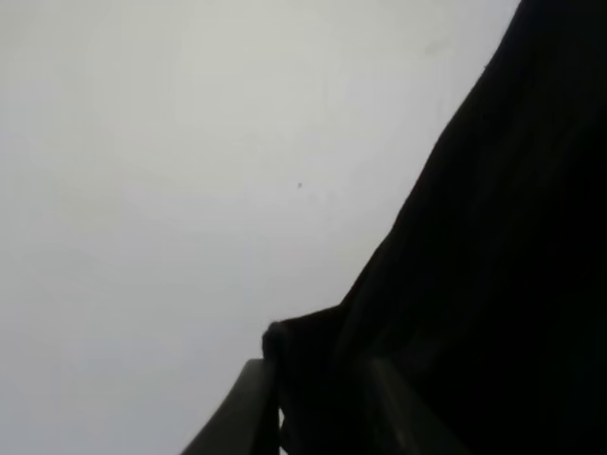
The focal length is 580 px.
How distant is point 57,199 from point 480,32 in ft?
0.926

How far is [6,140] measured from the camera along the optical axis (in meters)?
0.418

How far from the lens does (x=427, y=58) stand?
0.776ft

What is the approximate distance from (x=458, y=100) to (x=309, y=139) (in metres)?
0.071

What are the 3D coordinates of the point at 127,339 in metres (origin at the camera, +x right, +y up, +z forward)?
(-0.098, -0.061, 0.319)

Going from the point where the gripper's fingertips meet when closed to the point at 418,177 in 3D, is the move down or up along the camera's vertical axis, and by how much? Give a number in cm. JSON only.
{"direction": "up", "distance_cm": 5.0}

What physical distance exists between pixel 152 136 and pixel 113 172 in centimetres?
3.8

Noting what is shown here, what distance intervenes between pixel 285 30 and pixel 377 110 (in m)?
0.075

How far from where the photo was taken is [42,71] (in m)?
0.412

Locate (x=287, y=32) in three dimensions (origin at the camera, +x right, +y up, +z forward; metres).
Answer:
(-0.009, 0.097, 0.288)

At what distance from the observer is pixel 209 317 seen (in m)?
0.287

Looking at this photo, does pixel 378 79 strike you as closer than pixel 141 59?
Yes

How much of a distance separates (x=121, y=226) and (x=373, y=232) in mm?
170

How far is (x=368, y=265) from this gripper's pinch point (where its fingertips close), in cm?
12.1

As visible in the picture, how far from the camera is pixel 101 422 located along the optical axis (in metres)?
0.320

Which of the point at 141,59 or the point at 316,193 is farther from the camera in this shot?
the point at 141,59

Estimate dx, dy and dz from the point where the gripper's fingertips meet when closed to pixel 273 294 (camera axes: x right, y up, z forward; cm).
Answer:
(-1.7, 0.0, 14.4)

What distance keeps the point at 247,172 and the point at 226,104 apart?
44mm

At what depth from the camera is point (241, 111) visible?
29.8 centimetres

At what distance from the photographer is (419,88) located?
236 mm

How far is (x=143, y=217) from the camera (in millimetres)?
330

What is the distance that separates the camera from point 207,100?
0.315 m

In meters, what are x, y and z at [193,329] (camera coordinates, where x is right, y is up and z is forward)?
(-0.057, -0.051, 0.292)

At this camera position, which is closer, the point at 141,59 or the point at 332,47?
the point at 332,47

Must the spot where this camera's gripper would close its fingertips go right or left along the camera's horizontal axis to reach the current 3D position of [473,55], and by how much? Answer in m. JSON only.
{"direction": "right", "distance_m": 0.062}
